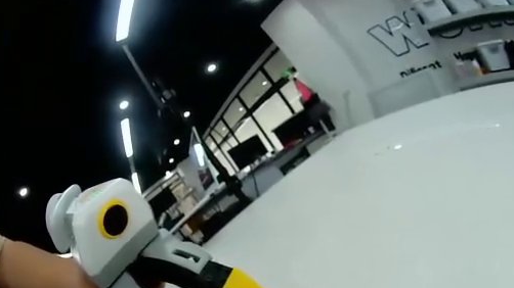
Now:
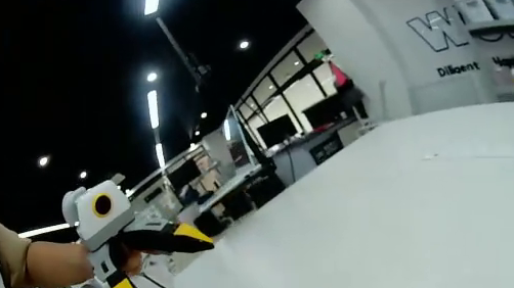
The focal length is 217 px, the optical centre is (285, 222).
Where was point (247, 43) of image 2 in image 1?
[214, 66]
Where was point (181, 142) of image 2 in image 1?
[154, 170]
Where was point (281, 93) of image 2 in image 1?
[250, 115]
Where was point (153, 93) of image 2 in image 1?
[125, 121]
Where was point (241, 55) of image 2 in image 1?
[209, 79]
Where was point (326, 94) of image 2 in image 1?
[294, 112]
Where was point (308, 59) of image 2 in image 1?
[275, 78]
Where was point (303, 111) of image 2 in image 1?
[273, 131]
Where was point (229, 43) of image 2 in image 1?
[196, 65]
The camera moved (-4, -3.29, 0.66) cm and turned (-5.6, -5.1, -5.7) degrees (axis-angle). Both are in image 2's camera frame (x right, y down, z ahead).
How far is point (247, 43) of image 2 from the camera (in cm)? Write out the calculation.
Match in image 1: (214, 66)
Lens distortion: too large to triangulate
Estimated depth ≈ 235.1 cm
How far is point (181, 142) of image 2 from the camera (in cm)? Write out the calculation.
Match in image 1: (154, 170)
Lens distortion: too large to triangulate
Estimated depth ≈ 428.5 cm
